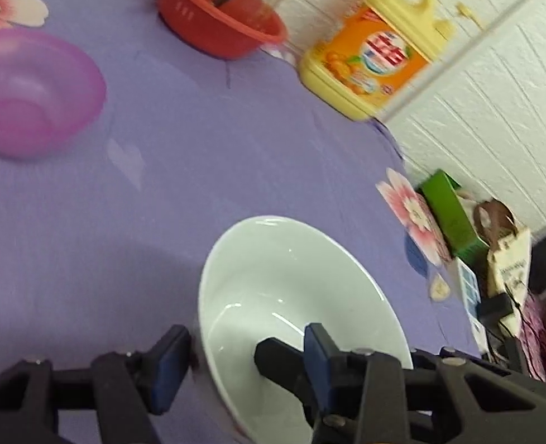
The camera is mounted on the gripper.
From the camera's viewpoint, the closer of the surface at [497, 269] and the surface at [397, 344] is the surface at [397, 344].
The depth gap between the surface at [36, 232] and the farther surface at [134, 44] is 16.6 centimeters.
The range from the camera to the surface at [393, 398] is 7.9 centimeters.
